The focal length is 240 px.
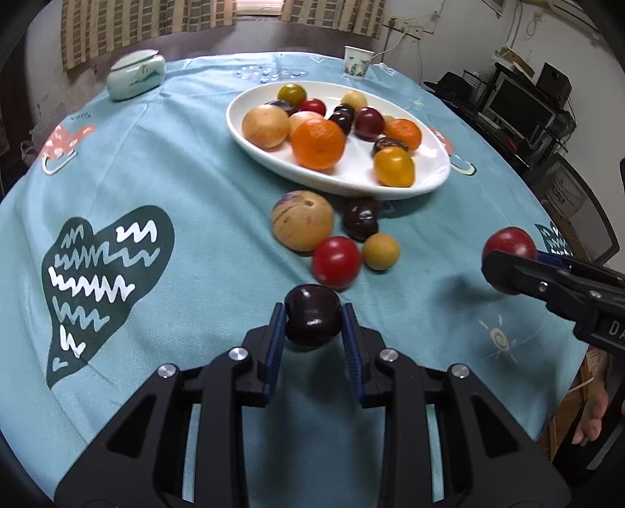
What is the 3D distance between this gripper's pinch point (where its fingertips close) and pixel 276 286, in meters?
0.03

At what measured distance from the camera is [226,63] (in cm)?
43.6

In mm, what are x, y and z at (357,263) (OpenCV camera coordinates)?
(27, 10, 143)

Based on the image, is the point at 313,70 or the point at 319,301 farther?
the point at 313,70

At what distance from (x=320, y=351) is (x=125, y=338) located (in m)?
0.12

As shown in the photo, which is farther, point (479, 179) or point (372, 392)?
point (479, 179)

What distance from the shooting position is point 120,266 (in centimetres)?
13.0

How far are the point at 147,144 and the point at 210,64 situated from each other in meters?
0.41

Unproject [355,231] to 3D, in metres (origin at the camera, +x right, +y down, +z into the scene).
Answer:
(0.032, -0.012, 0.174)

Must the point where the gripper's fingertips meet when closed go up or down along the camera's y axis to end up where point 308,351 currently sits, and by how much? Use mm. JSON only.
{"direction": "down", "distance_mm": 24}

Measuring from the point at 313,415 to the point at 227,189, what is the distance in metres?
0.17

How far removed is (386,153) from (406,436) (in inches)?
8.03

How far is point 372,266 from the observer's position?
0.532ft

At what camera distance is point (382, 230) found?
19.1 cm

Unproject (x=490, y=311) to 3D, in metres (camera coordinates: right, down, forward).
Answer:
(0.155, 0.055, 0.161)

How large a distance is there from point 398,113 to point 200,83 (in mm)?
368

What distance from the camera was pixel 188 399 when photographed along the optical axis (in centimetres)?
6.1

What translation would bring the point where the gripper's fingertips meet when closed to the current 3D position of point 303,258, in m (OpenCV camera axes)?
(-0.005, -0.028, 0.029)

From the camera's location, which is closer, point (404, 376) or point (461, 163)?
point (404, 376)

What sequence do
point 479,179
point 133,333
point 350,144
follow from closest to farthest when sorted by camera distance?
point 133,333 → point 350,144 → point 479,179

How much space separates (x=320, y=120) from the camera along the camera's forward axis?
0.19m

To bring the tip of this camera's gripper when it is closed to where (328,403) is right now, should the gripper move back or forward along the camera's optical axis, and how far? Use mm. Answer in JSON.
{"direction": "back", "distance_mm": 20}

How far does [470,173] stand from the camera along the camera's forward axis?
0.29m

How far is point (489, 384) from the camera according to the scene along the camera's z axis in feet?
0.39

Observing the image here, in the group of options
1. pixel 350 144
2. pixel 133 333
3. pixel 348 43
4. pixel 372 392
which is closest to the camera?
pixel 372 392

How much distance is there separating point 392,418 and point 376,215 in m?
0.14

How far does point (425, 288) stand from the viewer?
0.17 meters
